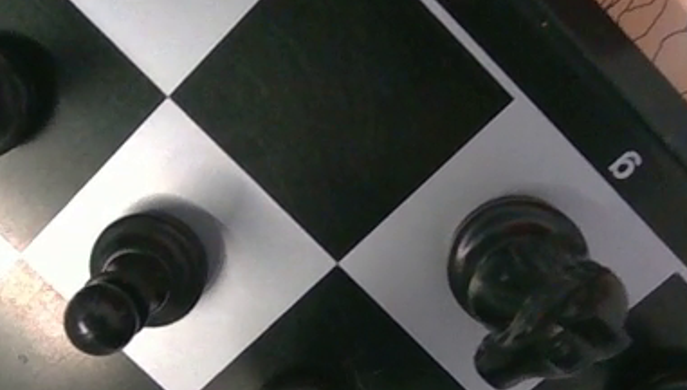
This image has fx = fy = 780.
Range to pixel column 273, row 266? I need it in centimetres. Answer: About 10.6 cm from the camera.
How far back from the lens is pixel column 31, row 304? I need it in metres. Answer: 0.109 m from the camera.
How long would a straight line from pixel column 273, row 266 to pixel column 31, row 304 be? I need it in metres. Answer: Straight line: 0.036 m.
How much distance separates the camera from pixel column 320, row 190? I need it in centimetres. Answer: I'd say 10.3 cm.
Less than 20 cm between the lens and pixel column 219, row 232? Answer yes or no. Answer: Yes
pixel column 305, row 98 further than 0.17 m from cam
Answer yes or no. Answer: No
